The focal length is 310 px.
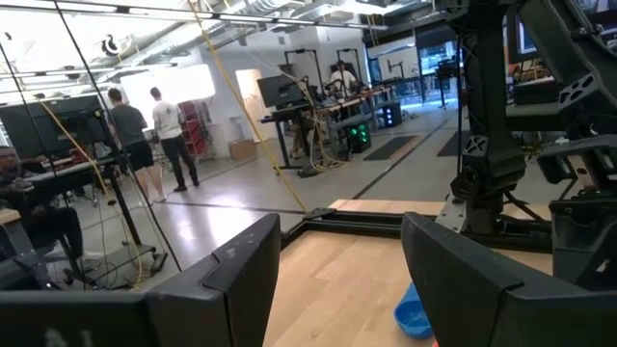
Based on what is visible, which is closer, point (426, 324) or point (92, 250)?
point (426, 324)

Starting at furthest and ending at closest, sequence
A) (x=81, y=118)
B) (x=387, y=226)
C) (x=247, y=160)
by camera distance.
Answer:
(x=247, y=160)
(x=81, y=118)
(x=387, y=226)

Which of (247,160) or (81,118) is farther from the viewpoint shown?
(247,160)

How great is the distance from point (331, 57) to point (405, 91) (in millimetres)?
1477

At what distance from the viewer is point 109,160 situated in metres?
2.536

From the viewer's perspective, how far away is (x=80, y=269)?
2.613 m

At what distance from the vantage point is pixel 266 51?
217.37 inches

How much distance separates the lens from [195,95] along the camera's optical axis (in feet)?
17.789

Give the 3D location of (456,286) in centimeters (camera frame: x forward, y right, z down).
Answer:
(7.3, 3.4, 2.6)

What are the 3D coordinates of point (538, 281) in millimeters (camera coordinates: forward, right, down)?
(60, 44, 21)

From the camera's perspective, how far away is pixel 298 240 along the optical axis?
692 mm

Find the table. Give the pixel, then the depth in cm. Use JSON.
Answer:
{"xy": [337, 268], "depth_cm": 55.3}

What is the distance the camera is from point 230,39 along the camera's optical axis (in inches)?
203.57

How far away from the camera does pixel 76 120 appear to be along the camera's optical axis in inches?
94.86

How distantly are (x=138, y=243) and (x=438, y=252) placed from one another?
3.413 m

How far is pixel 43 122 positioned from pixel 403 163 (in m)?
3.682

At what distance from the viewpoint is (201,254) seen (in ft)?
9.240

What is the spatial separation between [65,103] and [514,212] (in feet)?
9.738
